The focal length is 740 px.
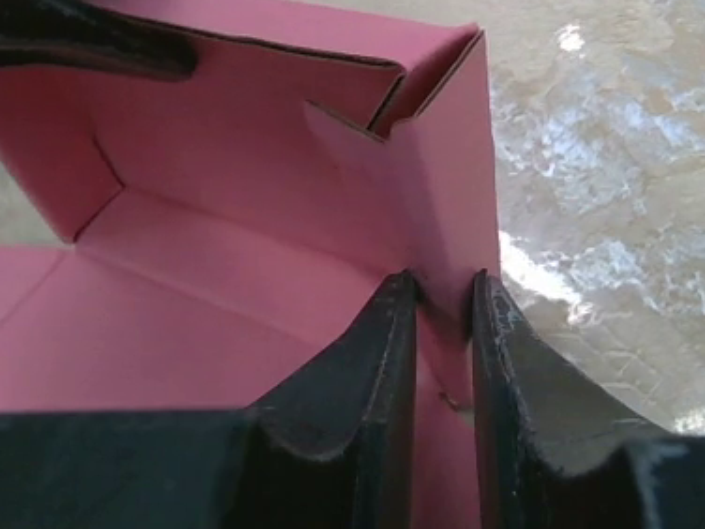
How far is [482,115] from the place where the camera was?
116 millimetres

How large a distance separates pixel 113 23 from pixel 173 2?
0.038 ft

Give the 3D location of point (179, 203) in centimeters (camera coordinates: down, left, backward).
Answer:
(-1.7, 4.6, -20.7)

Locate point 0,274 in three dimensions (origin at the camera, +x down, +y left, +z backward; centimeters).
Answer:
(0.2, 9.7, -22.0)

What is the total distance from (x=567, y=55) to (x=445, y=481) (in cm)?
11.5

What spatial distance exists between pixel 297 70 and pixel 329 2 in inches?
4.75

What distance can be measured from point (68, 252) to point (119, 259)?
0.060 ft

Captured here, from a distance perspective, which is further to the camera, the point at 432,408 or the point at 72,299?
the point at 72,299

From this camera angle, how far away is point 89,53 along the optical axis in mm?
130

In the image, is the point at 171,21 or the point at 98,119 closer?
the point at 171,21

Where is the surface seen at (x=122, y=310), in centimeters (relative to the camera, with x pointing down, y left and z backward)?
(1.1, 5.9, -20.1)

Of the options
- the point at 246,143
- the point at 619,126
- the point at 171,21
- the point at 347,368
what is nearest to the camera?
the point at 347,368

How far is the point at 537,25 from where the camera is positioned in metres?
0.200

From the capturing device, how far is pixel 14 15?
115 mm

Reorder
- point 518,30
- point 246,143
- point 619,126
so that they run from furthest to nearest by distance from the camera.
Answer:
point 518,30 → point 619,126 → point 246,143

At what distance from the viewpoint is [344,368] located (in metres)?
0.097

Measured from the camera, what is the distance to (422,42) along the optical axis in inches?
4.19

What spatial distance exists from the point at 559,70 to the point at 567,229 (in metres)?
0.047

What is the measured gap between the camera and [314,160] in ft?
0.482

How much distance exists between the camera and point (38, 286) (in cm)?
21.3

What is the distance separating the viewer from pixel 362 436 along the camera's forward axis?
0.237 ft

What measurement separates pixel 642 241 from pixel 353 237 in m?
0.068

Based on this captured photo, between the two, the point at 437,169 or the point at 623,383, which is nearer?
the point at 437,169
